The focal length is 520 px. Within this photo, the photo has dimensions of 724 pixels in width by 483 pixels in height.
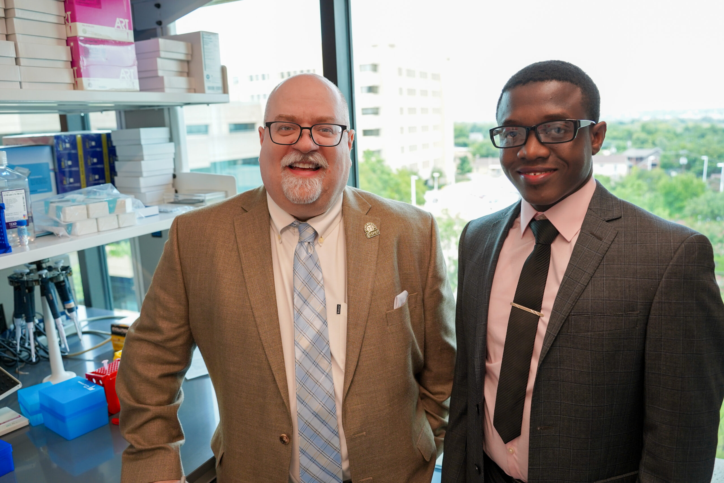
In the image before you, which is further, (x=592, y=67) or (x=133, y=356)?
(x=592, y=67)

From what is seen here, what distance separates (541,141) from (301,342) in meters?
0.75

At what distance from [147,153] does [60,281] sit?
63 cm

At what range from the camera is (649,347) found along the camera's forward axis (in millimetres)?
1017

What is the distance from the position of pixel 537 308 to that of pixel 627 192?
88cm

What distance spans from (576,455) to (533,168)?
616mm

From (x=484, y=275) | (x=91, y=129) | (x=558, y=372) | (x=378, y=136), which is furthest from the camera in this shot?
(x=91, y=129)

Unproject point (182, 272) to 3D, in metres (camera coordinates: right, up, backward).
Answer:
(-0.48, -0.08, -1.39)

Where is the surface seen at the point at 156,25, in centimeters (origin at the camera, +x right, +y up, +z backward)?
(-90, 95, -227)

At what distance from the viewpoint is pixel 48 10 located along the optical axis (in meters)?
1.58

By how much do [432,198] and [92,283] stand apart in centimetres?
192

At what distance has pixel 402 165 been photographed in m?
2.21

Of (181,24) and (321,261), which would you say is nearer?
(321,261)

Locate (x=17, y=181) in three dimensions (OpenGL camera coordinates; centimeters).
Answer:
(-112, 19, -167)

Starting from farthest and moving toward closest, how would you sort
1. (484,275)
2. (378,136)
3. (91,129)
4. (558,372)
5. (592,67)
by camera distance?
(91,129)
(378,136)
(592,67)
(484,275)
(558,372)

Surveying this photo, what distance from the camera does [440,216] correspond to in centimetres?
215

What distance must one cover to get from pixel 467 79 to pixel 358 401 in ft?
4.20

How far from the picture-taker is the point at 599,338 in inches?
41.4

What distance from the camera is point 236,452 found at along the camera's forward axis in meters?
1.36

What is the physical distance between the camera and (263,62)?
2371 millimetres

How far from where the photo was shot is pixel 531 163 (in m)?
1.09

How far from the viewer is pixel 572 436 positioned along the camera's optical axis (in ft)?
3.58

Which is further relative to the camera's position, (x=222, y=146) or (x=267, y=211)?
(x=222, y=146)
